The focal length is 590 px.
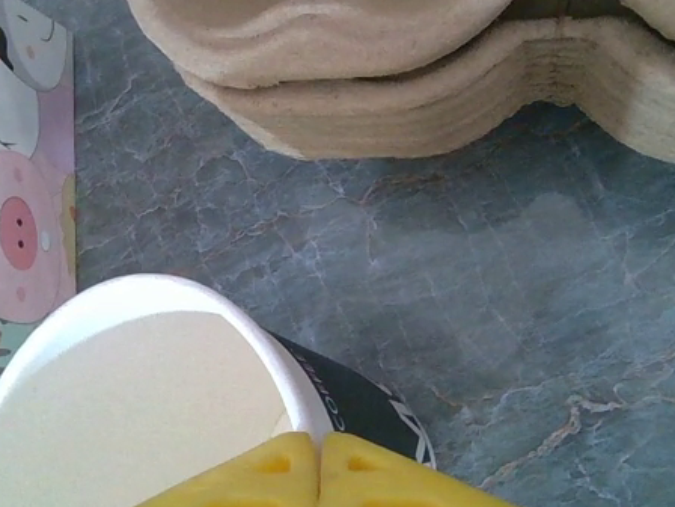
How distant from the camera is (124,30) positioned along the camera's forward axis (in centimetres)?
27.2

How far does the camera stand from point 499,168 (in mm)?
205

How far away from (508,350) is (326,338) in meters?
0.064

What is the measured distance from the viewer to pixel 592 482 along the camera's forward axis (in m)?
0.182

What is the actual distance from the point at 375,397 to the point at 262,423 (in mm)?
43

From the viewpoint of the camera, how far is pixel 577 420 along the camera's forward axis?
18.6 cm

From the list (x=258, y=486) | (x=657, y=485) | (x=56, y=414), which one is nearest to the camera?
(x=258, y=486)

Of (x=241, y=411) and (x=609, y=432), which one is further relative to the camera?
(x=609, y=432)

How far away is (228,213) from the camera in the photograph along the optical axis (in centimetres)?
23.9

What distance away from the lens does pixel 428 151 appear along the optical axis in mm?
165

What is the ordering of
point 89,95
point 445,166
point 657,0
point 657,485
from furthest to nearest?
1. point 89,95
2. point 445,166
3. point 657,485
4. point 657,0

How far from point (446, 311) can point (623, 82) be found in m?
0.097

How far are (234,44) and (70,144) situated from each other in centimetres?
16.4

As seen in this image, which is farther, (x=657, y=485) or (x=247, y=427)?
(x=657, y=485)

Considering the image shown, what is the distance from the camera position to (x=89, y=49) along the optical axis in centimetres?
27.8

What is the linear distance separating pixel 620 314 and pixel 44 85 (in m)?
0.252

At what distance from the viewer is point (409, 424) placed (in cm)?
18.2

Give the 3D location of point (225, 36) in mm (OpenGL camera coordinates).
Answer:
(-27, 52, -140)

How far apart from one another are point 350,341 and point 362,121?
9.3cm

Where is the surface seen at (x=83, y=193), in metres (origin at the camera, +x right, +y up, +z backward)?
(-0.117, 0.027, -0.267)

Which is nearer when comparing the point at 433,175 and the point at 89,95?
the point at 433,175

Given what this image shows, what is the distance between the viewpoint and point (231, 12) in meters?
0.152

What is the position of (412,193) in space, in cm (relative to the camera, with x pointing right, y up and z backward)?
(2.7, 2.2, -21.4)
